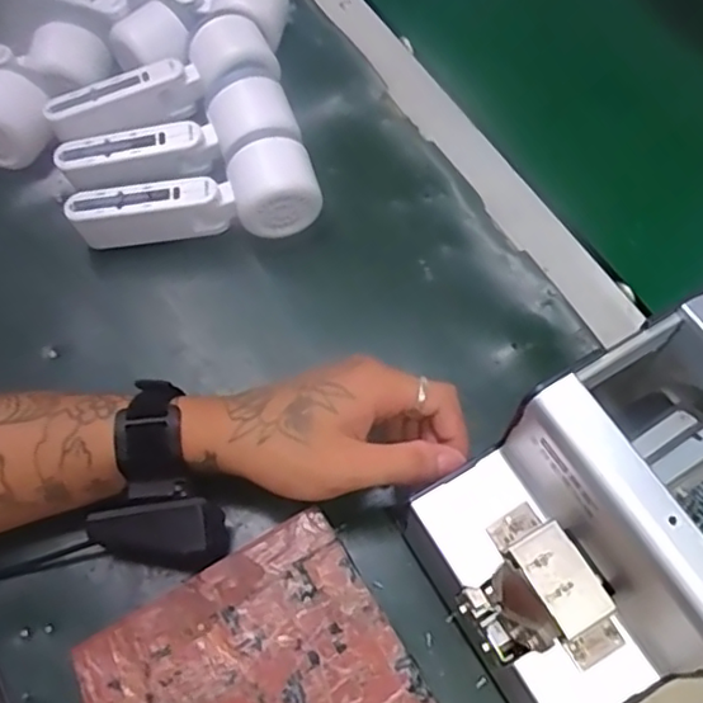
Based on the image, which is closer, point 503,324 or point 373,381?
point 373,381

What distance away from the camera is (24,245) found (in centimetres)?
49.9

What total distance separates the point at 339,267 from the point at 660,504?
0.923ft

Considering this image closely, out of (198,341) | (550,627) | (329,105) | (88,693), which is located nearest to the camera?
(550,627)

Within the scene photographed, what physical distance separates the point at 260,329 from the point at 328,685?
22.7cm

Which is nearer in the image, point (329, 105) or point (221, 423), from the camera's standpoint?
point (221, 423)

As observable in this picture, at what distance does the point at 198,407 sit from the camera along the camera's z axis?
0.39m

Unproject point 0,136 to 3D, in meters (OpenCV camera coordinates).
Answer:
(-0.247, -0.152, 0.503)

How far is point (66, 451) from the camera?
37.7 centimetres

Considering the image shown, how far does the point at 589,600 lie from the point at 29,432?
289 millimetres

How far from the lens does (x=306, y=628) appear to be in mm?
357

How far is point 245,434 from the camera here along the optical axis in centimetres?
37.5

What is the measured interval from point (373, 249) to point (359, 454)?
7.08 inches

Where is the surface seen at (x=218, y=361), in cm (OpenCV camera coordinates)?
(-8.7, 0.6, 46.7)

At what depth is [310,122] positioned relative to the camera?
1.805 feet

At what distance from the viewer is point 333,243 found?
504 mm

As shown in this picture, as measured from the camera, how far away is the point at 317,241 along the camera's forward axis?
0.50 meters

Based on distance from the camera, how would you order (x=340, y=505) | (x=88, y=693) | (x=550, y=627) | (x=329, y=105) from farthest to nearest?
1. (x=329, y=105)
2. (x=340, y=505)
3. (x=88, y=693)
4. (x=550, y=627)

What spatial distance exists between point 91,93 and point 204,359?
206 millimetres

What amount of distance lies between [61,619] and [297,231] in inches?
11.13

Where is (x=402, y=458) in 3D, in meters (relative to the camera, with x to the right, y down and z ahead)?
(0.027, 0.056, 0.373)

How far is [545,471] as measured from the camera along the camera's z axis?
34.3 cm

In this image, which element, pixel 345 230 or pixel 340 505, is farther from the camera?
pixel 345 230
